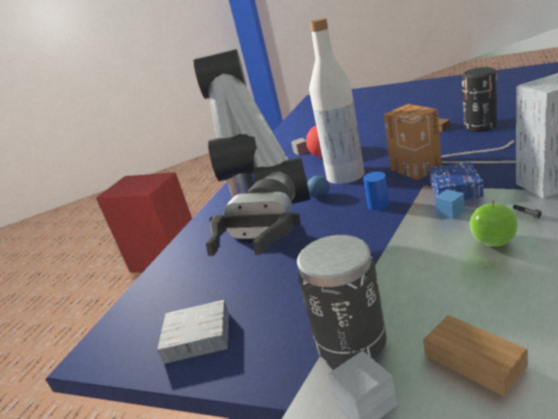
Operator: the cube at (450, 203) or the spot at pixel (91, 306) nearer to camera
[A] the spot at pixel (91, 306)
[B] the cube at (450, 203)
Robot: B
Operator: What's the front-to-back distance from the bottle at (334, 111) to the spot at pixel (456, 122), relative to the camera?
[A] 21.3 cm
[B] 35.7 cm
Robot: A
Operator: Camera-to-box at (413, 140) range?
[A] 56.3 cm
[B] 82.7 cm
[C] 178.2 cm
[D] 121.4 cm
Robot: B
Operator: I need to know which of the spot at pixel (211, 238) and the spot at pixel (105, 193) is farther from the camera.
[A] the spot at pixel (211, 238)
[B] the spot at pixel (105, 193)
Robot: B
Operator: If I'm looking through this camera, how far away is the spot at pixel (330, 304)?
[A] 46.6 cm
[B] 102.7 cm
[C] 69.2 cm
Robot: A
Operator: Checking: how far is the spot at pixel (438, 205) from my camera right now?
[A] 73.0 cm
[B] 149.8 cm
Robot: A
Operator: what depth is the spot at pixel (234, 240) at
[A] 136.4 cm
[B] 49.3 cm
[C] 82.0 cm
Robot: C
